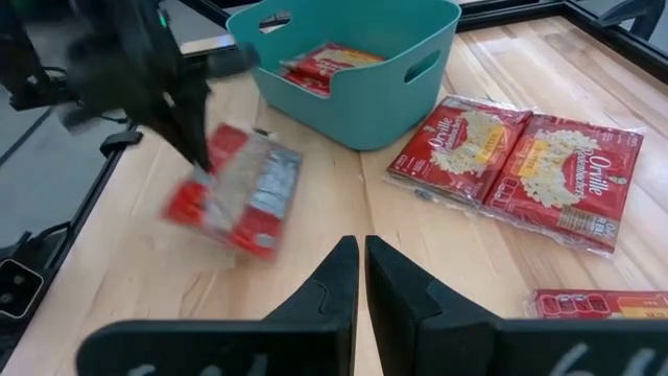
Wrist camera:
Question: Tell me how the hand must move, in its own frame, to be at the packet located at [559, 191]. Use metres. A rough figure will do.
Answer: Right: 0.20 metres, then down: 0.05 metres, then forward: 0.19 metres

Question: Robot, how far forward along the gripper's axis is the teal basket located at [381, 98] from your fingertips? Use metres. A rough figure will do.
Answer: Roughly 0.26 metres

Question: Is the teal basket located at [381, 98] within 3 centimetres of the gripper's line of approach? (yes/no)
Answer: No

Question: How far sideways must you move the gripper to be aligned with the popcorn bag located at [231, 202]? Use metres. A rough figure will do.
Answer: Left: 0.11 metres

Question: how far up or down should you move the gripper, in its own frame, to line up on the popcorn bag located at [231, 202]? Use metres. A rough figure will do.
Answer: Down: 0.07 metres

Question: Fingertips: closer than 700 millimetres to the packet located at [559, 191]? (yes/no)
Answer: Yes

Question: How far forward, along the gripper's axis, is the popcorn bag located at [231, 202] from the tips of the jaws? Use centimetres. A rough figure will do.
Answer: Roughly 20 centimetres

